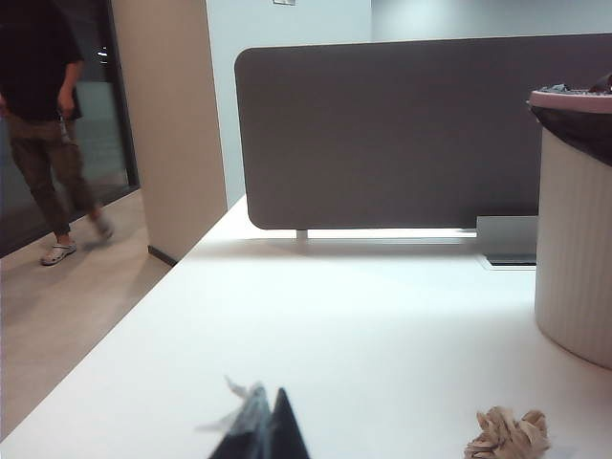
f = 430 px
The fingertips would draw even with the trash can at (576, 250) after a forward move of 30.1 cm.
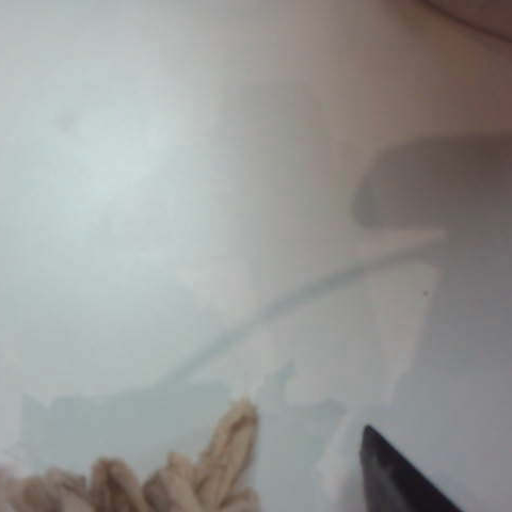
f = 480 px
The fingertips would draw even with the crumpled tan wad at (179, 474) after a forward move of 1.4 cm.
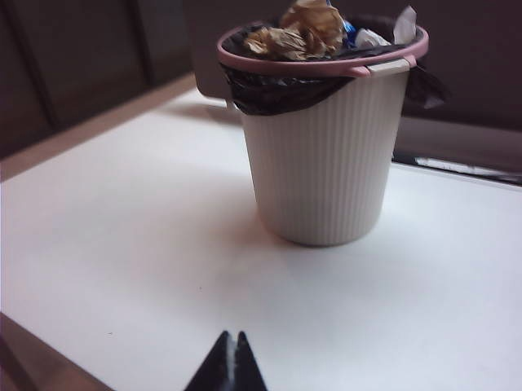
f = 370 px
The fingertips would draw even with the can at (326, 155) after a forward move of 32.1 cm.
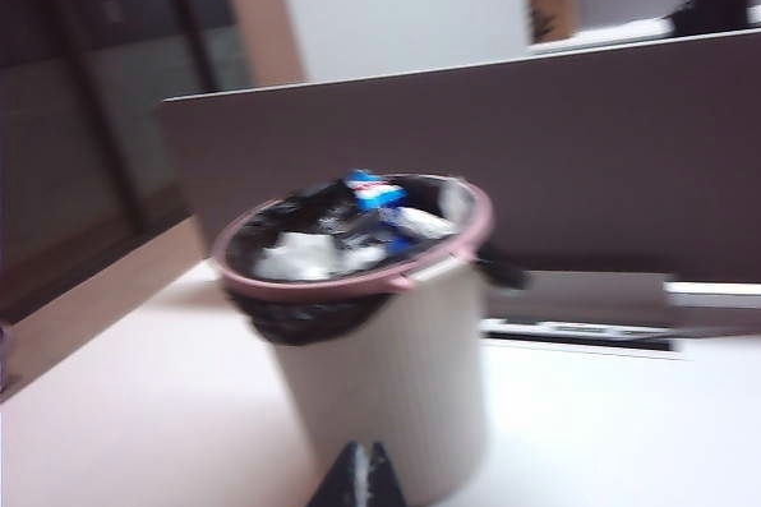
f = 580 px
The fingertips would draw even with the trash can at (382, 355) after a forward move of 27.8 cm.
